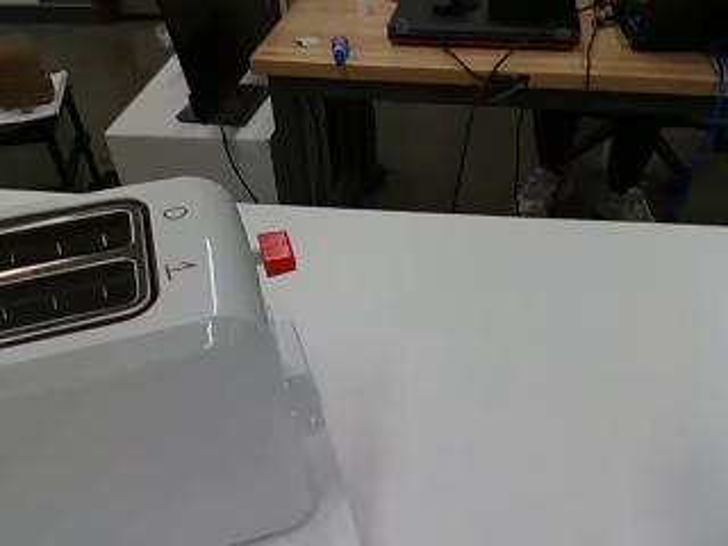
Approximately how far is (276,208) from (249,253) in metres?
0.46

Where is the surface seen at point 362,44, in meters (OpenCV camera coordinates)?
(-0.009, -0.483, 1.461)

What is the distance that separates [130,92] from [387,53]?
1.94 metres

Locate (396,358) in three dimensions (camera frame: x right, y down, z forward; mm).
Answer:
(28, 80, 643)

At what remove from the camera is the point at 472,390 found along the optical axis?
0.61 meters

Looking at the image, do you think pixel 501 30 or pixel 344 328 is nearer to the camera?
pixel 344 328

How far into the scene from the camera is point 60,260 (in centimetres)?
37.1

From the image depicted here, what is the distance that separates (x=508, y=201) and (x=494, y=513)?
1.88 meters

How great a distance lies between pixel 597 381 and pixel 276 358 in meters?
0.36

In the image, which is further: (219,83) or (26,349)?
(219,83)

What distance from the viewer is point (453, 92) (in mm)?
1382

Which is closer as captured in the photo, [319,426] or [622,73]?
[319,426]

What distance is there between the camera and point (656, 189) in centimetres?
233.2

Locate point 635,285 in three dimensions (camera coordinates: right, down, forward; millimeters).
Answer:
(273, 13, 708)

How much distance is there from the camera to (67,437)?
0.33 m

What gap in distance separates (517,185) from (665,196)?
1.588 ft

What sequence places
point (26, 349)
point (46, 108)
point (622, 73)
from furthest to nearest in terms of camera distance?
point (46, 108)
point (622, 73)
point (26, 349)

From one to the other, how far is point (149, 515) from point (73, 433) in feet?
0.26

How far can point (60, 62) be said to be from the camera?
328.9cm

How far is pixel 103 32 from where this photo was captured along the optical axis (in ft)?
11.63

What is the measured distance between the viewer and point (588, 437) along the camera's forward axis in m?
0.57

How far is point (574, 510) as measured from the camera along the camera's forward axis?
1.708ft

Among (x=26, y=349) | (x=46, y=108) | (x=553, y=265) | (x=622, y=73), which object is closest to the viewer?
(x=26, y=349)
